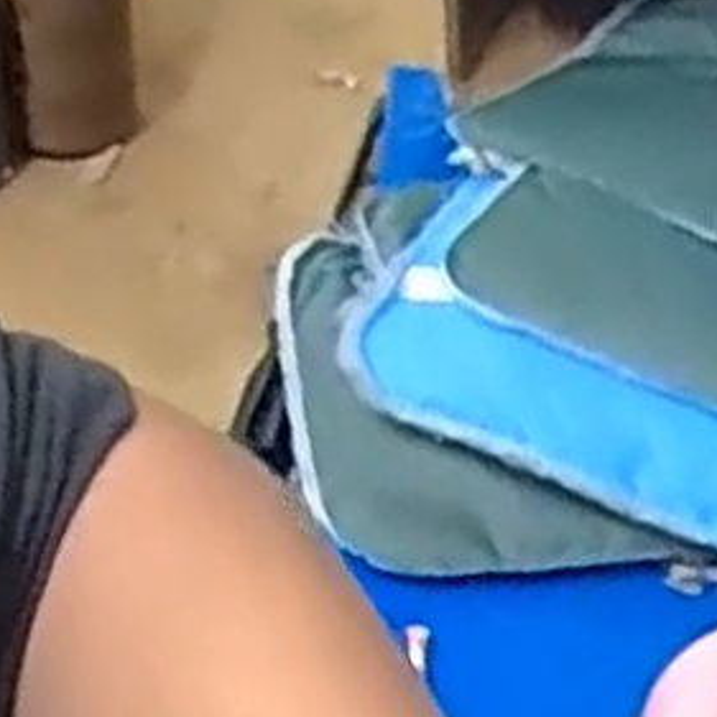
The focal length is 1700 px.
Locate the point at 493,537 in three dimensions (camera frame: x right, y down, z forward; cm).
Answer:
(4.4, 5.8, 57.6)

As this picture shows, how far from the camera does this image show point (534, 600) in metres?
0.57

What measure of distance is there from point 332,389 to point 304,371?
0.057 feet

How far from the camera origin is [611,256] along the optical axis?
0.64 meters

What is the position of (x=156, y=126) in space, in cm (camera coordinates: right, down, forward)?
(-9.4, -10.8, 78.7)

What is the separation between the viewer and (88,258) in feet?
2.31

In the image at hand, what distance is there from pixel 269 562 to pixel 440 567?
0.24 metres

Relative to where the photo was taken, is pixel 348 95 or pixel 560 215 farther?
pixel 348 95

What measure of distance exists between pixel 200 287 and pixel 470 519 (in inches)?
7.34

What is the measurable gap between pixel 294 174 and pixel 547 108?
11.6 centimetres

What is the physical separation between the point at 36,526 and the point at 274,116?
1.548ft

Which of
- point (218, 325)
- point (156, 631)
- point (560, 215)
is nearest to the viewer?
point (156, 631)

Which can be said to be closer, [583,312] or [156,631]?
[156,631]

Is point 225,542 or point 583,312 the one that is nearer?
point 225,542

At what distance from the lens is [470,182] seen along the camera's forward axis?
673mm

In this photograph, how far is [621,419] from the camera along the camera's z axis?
576 mm

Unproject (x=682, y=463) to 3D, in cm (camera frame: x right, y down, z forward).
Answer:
(10.4, 3.3, 56.8)

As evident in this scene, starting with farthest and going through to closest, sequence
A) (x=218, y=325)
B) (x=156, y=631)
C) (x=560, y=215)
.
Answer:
(x=218, y=325) > (x=560, y=215) > (x=156, y=631)

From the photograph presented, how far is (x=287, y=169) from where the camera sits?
2.482ft

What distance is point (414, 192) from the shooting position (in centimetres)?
68.4

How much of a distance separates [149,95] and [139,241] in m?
0.12

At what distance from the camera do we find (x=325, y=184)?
0.76 metres

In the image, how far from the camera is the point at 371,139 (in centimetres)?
78.1
